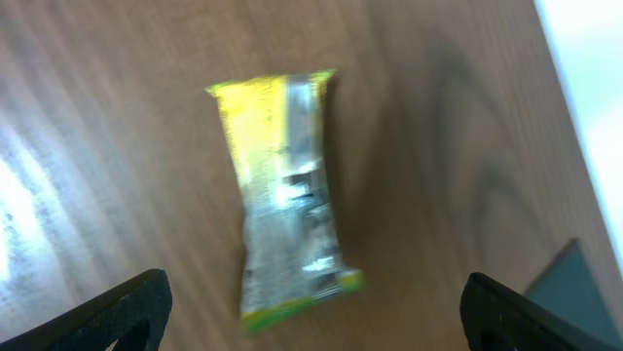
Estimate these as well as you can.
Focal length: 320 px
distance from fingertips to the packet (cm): 5
